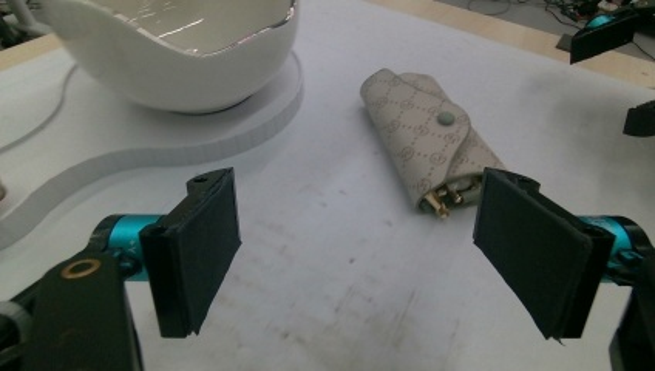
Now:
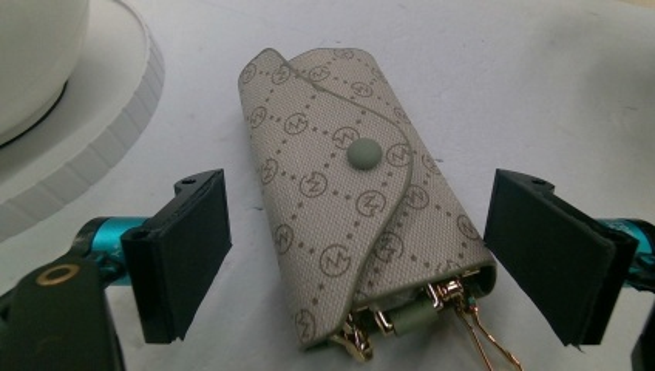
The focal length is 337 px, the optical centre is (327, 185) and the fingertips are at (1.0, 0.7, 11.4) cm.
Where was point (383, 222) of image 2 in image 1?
[458, 145]
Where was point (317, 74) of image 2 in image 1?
[413, 83]
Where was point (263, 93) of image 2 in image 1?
[383, 90]
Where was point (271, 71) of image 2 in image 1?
[387, 80]
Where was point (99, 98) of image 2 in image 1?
[278, 90]
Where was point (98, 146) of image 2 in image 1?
[282, 113]
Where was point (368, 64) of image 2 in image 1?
[435, 83]
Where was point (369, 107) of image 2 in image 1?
[445, 99]
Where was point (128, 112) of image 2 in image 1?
[297, 98]
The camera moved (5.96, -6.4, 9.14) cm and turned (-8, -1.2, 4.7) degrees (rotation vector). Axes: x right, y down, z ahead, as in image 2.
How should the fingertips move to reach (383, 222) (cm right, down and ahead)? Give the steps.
Same point in image 1: (458, 145)
Lens distortion: small
With the camera's turn undone = (458, 145) rotated by (8, 1.2, -4.7) degrees = (464, 84)
Disparity in y = 84 − 222 = -138 px
Pixels from centre = 84 − 185 = -101 px
Depth = (focal length × move down − pixels from centre × move ahead) ÷ disparity = (337 × (-6.4) − (-101) × 9.14) ÷ (-138) = (-2156.8 − (-923.14)) ÷ (-138) = -1233.66 ÷ (-138) = 8.9 cm
Right of the camera = (x − centre x) × depth ÷ focal length = (383 − 327) × 8.9 ÷ 337 = 1.5 cm
Down from the camera = (y − centre y) × depth ÷ focal length = (222 − 185) × 8.9 ÷ 337 = 1.0 cm
From the fingertips = (right, down, depth) − fingertips = (1.5, 1.0, 8.9) − (1.0, 0.7, 11.4) = (0.5, 0.3, -2.5) cm
Would the fingertips close on that exact spot? yes
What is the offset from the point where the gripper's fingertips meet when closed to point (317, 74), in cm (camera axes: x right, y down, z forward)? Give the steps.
Same point in image 1: (413, 83)
Lens distortion: small
With the camera's turn undone = (413, 83) rotated by (8, 1.2, -4.7) degrees = (414, 21)
Disparity in x = 414 − 317 = 97 px
Pixels from centre = 414 − 327 = 87 px
Depth = (focal length × move right − pixels from centre × move ahead) ÷ disparity = (337 × 5.96 − 87 × 9.14) ÷ 97 = (2008.52 − 795.18) ÷ 97 = 1213.34 ÷ 97 = 12.5 cm
Right of the camera = (x − centre x) × depth ÷ focal length = (317 − 327) × 12.5 ÷ 337 = -0.4 cm
Down from the camera = (y − centre y) × depth ÷ focal length = (74 − 185) × 12.5 ÷ 337 = -4.1 cm
From the fingertips = (right, down, depth) − fingertips = (-0.4, -4.1, 12.5) − (1.0, 0.7, 11.4) = (-1.4, -4.8, 1.1) cm
Would the fingertips close on that exact spot? no
